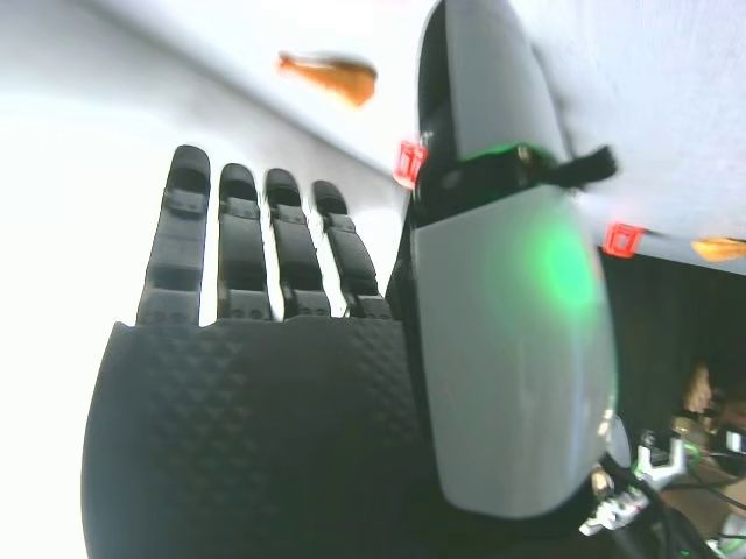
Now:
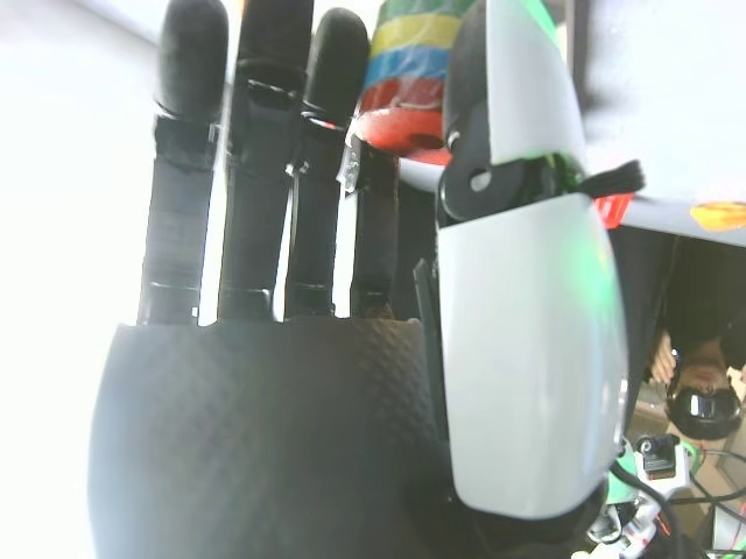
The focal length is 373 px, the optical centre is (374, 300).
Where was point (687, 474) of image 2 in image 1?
[683, 463]
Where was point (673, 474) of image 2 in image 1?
[671, 463]
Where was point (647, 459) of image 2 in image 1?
[652, 452]
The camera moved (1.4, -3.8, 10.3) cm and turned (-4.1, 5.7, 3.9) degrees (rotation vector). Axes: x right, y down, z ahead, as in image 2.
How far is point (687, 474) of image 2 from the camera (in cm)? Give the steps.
Same point in image 1: (683, 463)
Lens distortion: too large to triangulate
Depth ≈ 34.3 cm
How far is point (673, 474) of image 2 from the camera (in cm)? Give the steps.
Same point in image 1: (671, 463)
Lens distortion: too large to triangulate
Depth ≈ 35.0 cm
